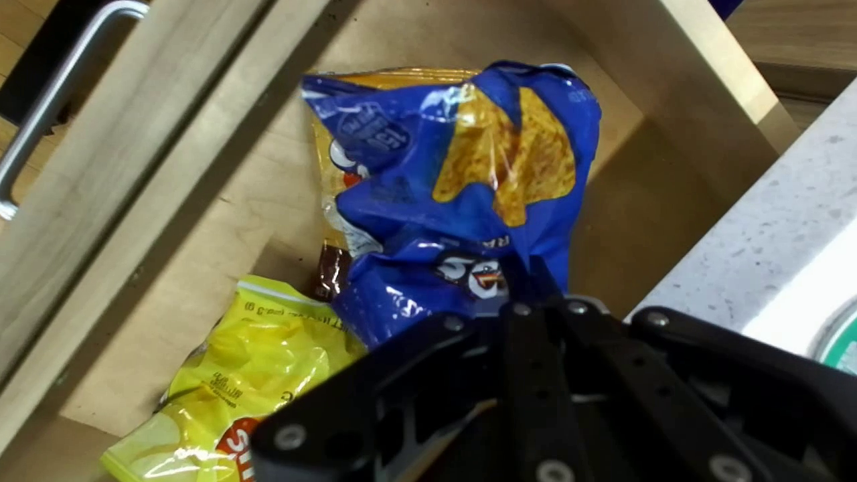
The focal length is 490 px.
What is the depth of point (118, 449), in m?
0.252
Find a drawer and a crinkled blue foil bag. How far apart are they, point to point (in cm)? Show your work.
Drawer: at (197, 215), depth ≈ 25.1 cm
Crinkled blue foil bag: at (469, 151), depth ≈ 13.2 cm
Difference across the image ≈ 13.0 cm
Depth difference = 25.1 - 13.2 = 11.9 cm
Straight-line distance = √(difference across the image² + depth difference²) = √(13.0² + 11.9²) = 17.6 cm
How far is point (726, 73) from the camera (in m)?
0.168
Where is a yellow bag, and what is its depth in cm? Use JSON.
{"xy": [278, 345], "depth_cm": 24.4}
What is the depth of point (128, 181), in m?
0.148
